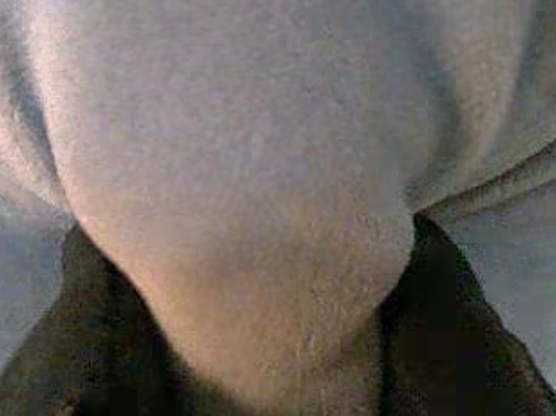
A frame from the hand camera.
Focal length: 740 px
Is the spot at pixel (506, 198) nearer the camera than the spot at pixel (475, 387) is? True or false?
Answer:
false
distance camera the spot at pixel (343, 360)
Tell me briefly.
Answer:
About 69mm.
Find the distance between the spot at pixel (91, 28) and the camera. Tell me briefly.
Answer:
The depth is 59mm.
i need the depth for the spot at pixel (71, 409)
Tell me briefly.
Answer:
Roughly 61mm.
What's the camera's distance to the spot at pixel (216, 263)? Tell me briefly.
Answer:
Estimated at 64mm.
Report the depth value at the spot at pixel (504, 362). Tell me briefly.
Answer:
About 66mm from the camera.
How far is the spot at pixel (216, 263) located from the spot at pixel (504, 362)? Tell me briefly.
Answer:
Just about 26mm.
